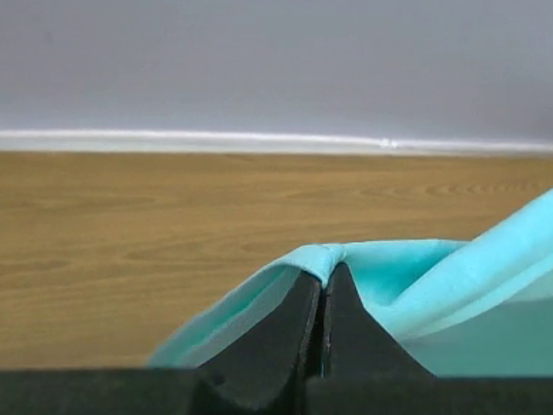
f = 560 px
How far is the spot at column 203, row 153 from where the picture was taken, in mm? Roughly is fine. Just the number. 706
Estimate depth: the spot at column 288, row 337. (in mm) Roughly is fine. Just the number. 93
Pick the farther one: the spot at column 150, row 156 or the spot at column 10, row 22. spot at column 150, row 156
